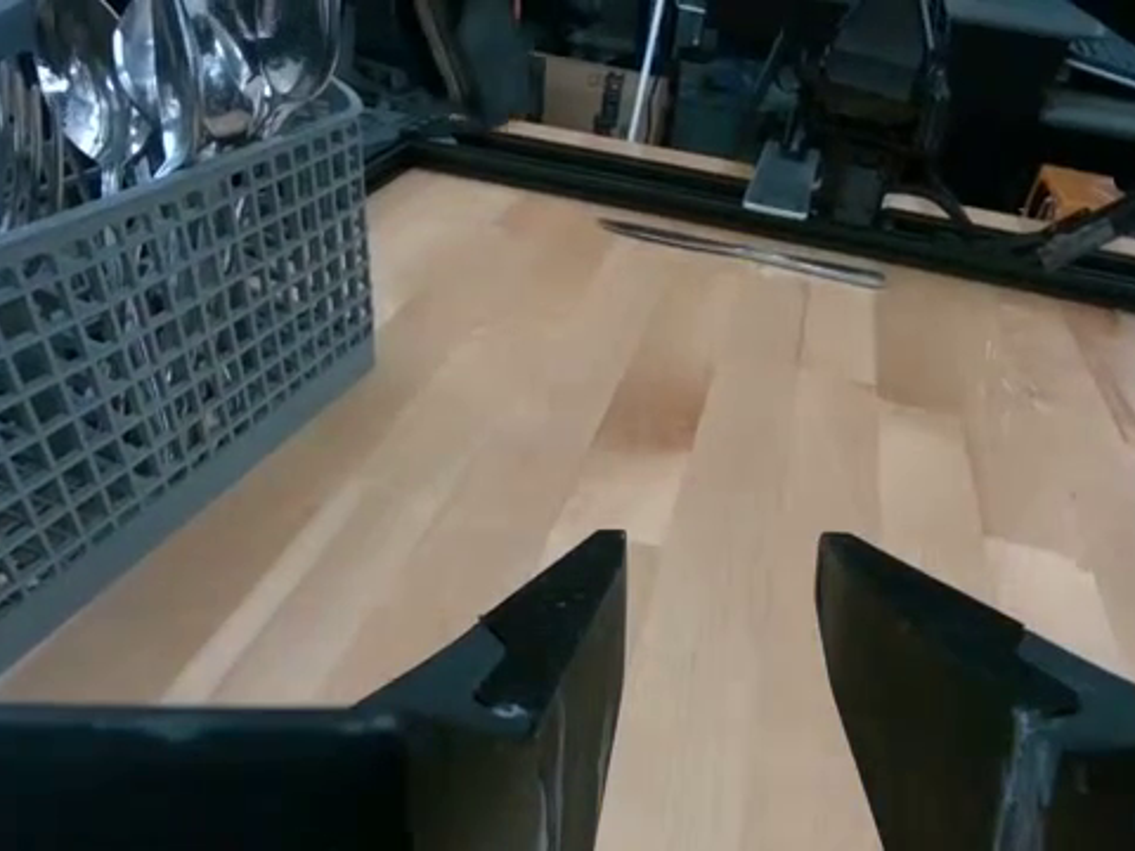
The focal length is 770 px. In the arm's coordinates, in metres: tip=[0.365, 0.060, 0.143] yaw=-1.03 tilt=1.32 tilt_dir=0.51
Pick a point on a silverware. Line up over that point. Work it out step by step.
Silverware: at (147, 69)
Spot straight below the gripper: below the picture
Error right in the picture ≈ -0.183 m
Error up in the picture ≈ 0.215 m
Picture right, in the arm's axes = (cos(yaw), sin(yaw)) = (cos(-1.03), sin(-1.03)) = (0.515, -0.857)
Picture up, in the arm's axes = (-sin(yaw), cos(yaw)) = (0.857, 0.515)
Move = error right × picture right + error up × picture up = -0.183 × (0.515, -0.857) + 0.215 × (0.857, 0.515) = (0.090, 0.268) m
Target = tip + move = (0.365, 0.060) + (0.090, 0.268) = (0.455, 0.328) m
Length of the move = √(0.090² + 0.268²) = 0.283 m
Lined up before moving (within 0.02 m)? 0.283 ≥ 0.02, so no
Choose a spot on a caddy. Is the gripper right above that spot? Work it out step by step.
Caddy: at (102, 377)
Spot straight below the gripper: below the picture
Error right in the picture ≈ -0.174 m
Error up in the picture ≈ 0.132 m
Picture right, in the arm's axes = (cos(yaw), sin(yaw)) = (cos(-1.03), sin(-1.03)) = (0.515, -0.857)
Picture up, in the arm's axes = (-sin(yaw), cos(yaw)) = (0.857, 0.515)
Move = error right × picture right + error up × picture up = -0.174 × (0.515, -0.857) + 0.132 × (0.857, 0.515) = (0.024, 0.217) m
Target = tip + move = (0.365, 0.060) + (0.024, 0.217) = (0.389, 0.277) m
Length of the move = √(0.024² + 0.217²) = 0.218 m
Lined up (within 0.02 m)? 0.218 ≥ 0.02, so no
